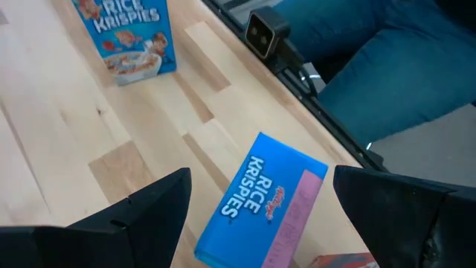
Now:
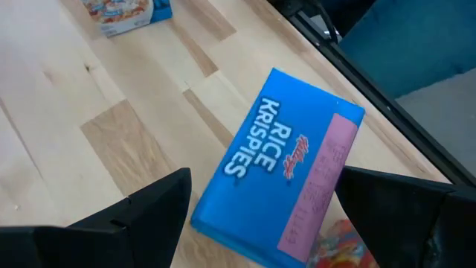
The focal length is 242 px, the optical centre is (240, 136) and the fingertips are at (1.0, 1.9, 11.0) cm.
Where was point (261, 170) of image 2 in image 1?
[249, 212]
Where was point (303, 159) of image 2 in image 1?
[280, 205]
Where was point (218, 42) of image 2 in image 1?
[215, 93]
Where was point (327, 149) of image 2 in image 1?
[298, 197]
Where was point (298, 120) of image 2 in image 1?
[277, 174]
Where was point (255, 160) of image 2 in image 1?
[244, 204]
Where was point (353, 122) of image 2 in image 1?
[319, 176]
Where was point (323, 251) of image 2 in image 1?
out of view
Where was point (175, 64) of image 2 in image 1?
[177, 111]
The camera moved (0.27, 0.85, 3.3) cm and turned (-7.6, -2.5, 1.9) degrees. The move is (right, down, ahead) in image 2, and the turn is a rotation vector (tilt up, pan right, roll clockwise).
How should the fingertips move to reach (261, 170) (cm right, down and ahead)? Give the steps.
In image 1: (249, 212)
Lens distortion: small
Without the rotation = (249, 212) rotated by (7.6, 2.5, -1.9) degrees = (261, 178)
Disparity in y = 178 - 170 = 8 px, too small to triangulate
Depth by eye ≈ 8.8 cm
Right of the camera = (x - centre x) × depth / focal length = (261 - 240) × 8.8 / 242 = 0.8 cm
Down from the camera = (y - centre y) × depth / focal length = (170 - 136) × 8.8 / 242 = 1.2 cm
Offset = (right, down, depth) - fingertips = (0.8, 1.2, 8.8) - (1.0, 1.9, 11.0) = (-0.2, -0.7, -2.2) cm
Is that point where the fingertips would close? maybe
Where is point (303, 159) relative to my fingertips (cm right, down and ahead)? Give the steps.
In image 1: (280, 205)
Lens distortion: small
Without the rotation = (280, 205) rotated by (7.6, 2.5, -1.9) degrees = (291, 170)
Disparity in x = 291 - 303 = -12 px
Pixels from centre = 291 - 240 = 51 px
Depth = (focal length × move right - pixels from centre × move ahead) / disparity = (242 × 0.27 - 51 × 3.3) / (-12) = (65.34 - 168.3) / (-12) = -102.96 / (-12) = 8.6 cm
Right of the camera = (x - centre x) × depth / focal length = (303 - 240) × 8.6 / 242 = 2.2 cm
Down from the camera = (y - centre y) × depth / focal length = (159 - 136) × 8.6 / 242 = 0.8 cm
Offset = (right, down, depth) - fingertips = (2.2, 0.8, 8.6) - (1.0, 1.9, 11.0) = (1.2, -1.1, -2.4) cm
Is that point where the fingertips would close? no
